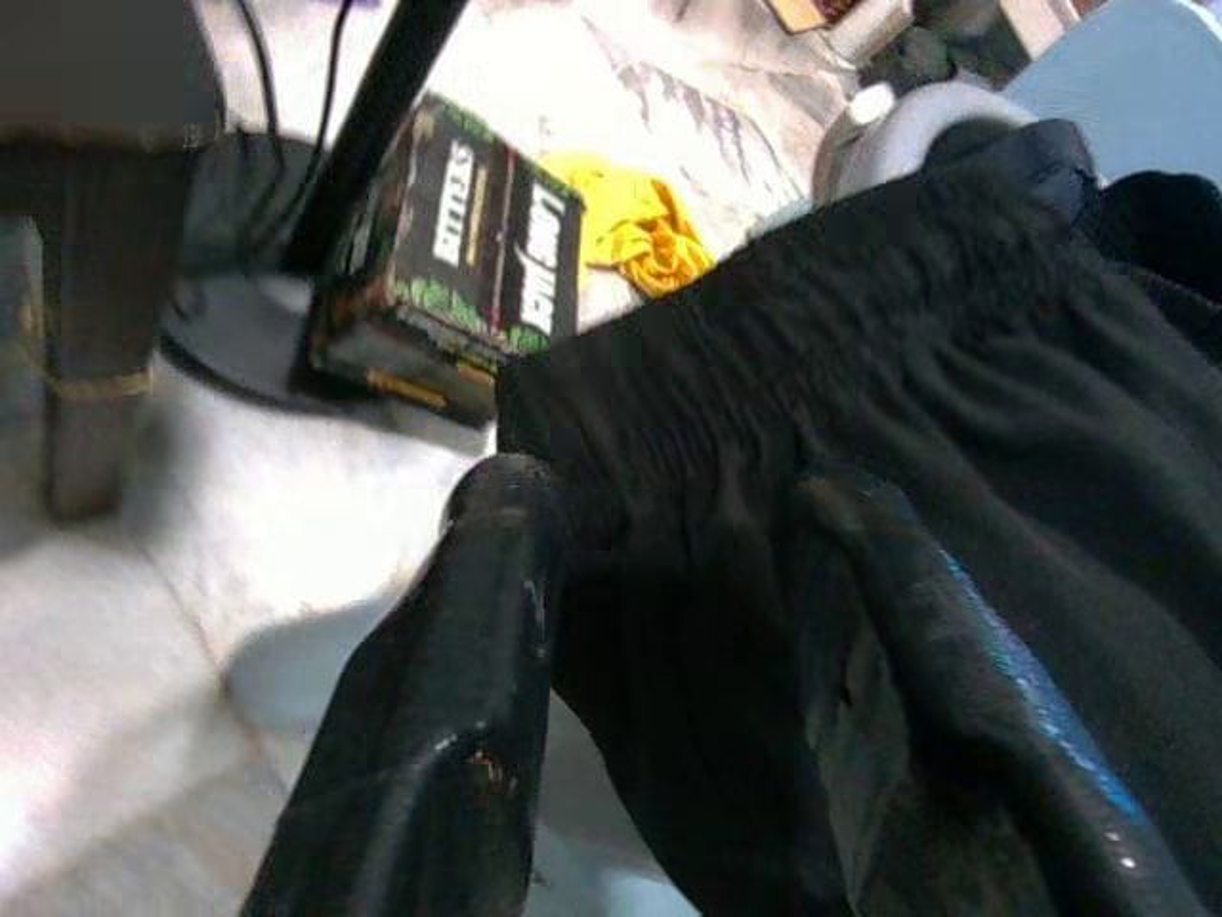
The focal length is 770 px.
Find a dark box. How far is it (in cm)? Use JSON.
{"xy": [451, 276], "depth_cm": 68.1}
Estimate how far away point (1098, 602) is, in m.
0.115
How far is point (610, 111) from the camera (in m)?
1.172
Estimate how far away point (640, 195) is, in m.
1.077
